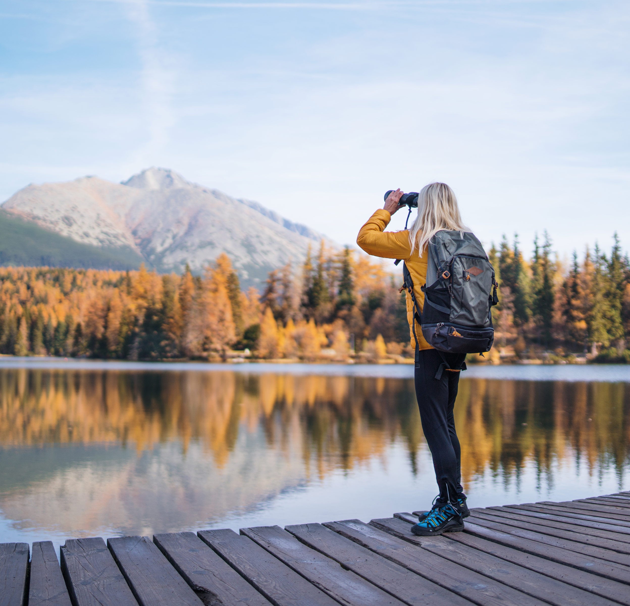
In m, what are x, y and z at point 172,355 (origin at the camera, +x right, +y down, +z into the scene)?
(-15.36, 5.71, 69.62)

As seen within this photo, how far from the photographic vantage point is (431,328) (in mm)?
3365

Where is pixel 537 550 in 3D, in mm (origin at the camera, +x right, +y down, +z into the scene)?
(1049, 1167, 3043)

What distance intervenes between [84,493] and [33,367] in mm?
45566

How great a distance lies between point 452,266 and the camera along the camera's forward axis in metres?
3.34

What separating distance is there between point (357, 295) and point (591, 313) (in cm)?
2402

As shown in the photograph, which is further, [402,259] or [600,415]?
[600,415]

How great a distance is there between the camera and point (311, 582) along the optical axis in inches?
101

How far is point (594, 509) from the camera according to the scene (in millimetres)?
4672

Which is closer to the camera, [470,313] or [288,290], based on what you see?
[470,313]

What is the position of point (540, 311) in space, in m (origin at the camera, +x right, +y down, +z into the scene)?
(23.71, 0.94, 67.88)

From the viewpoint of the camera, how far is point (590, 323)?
2557 inches

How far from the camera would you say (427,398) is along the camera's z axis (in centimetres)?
350

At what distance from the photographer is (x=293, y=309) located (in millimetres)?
69938

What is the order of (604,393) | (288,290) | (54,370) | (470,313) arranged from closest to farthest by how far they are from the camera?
1. (470,313)
2. (604,393)
3. (54,370)
4. (288,290)

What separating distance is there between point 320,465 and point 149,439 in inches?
192

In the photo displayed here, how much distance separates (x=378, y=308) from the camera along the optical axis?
68.6 meters

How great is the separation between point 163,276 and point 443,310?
78.0m

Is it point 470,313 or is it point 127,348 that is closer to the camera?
point 470,313

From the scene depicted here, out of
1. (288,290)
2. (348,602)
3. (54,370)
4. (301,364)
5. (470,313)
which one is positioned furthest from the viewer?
(288,290)

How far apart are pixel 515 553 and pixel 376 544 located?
0.65 metres

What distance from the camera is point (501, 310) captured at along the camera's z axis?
66.2 meters

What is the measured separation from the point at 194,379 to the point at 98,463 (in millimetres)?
23075
